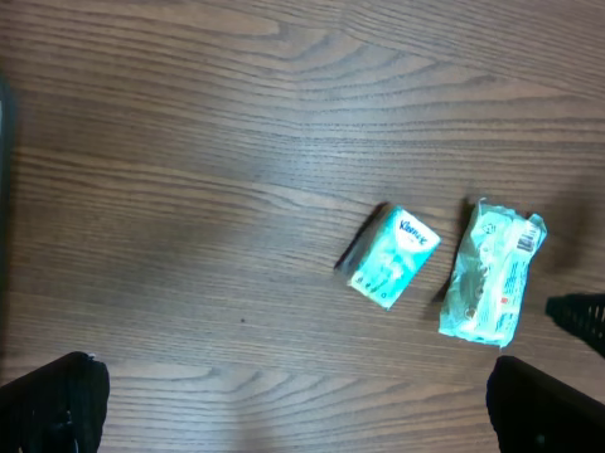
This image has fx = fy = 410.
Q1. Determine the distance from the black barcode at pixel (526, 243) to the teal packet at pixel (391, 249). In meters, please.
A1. 0.125

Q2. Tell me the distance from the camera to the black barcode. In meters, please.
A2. 0.349

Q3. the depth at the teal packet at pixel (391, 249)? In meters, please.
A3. 0.324

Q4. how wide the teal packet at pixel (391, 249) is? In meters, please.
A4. 0.055

